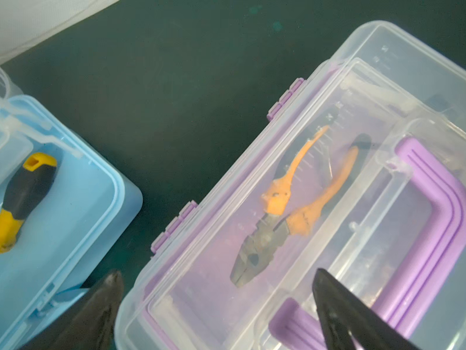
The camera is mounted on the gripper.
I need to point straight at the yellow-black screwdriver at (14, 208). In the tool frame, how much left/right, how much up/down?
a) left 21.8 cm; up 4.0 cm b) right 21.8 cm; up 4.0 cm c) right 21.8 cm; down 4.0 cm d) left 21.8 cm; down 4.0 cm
d)
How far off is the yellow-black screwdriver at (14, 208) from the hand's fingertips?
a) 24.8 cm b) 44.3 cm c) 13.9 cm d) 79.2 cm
a)
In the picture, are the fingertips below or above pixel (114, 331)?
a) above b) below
a)
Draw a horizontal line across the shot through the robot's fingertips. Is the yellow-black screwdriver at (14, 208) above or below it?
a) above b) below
a)
